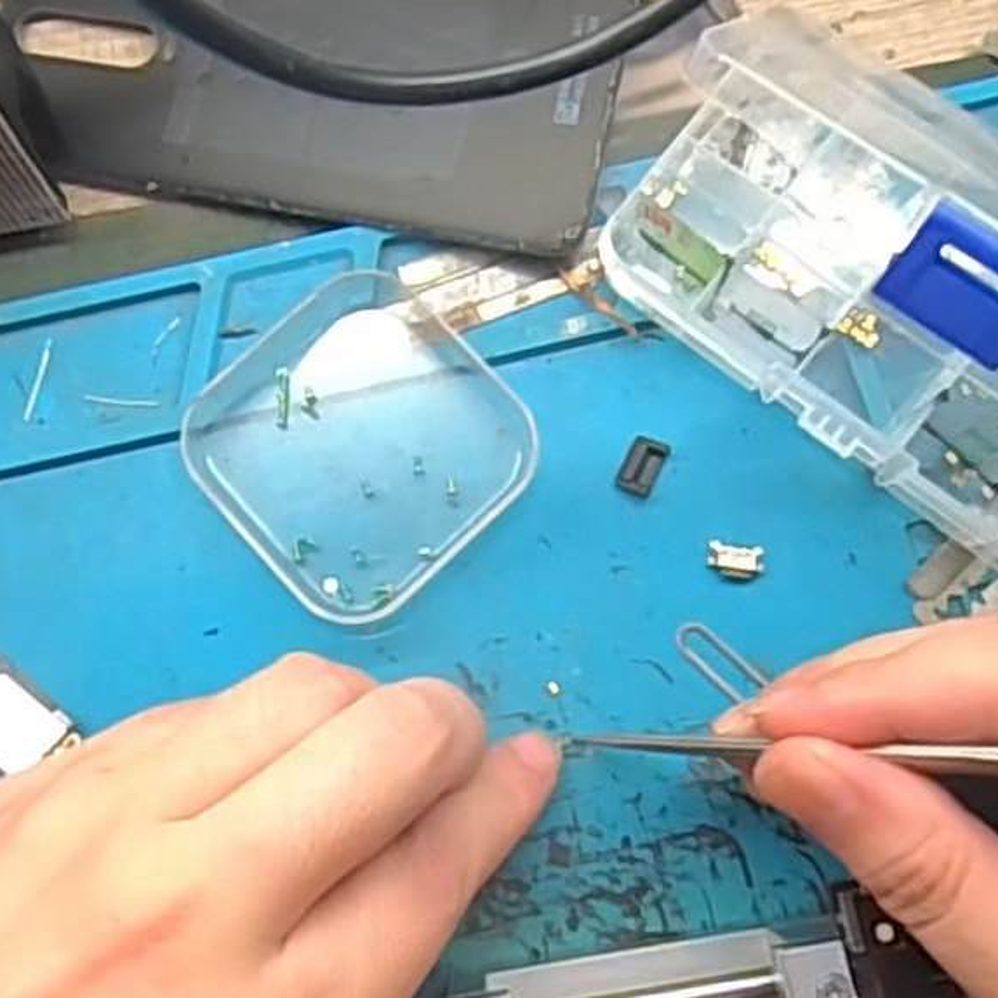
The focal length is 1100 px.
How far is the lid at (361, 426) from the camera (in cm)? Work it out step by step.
Endpoints: (251, 552), (472, 348)
Physical span ≈ 6.8 cm
Span in pixels = sqrt((472 - 251)^2 + (552 - 348)^2) = 301 px
Depth = focal length * physical span / span in pixels = 1100 * 6.8 / 301 = 24.9 cm
